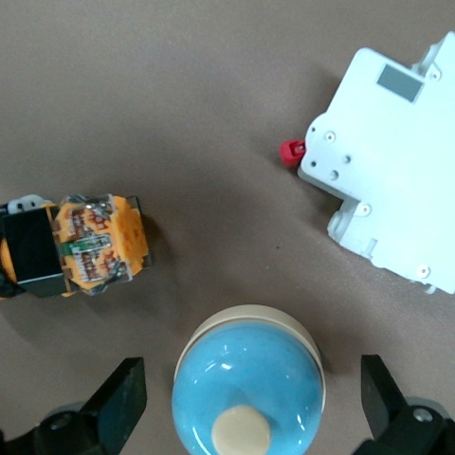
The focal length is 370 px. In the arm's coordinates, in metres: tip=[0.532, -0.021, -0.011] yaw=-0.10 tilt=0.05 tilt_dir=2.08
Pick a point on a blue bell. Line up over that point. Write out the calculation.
Blue bell: pixel (247, 387)
Spot straight below the gripper: (252, 362)
Gap right in the image ≈ 0.001 m
Gap up in the image ≈ 0.007 m, ignoring height (the point only appears below the landing spot because of the viewpoint)
Image right, in the arm's axes = (cos(yaw), sin(yaw)) = (cos(-0.10), sin(-0.10)) = (0.995, -0.100)
Image up, in the arm's axes = (-sin(yaw), cos(yaw)) = (0.100, 0.995)
Move = gap right · image right + gap up · image up = 0.001 · (0.995, -0.100) + 0.007 · (0.100, 0.995) = (0.002, 0.007) m
New position = tip + move = (0.532, -0.021) + (0.002, 0.007) = (0.534, -0.014) m
Length of the move = √(0.002² + 0.007²) = 0.007 m
Lined up already (within 0.02 m)? 0.007 < 0.02, so yes
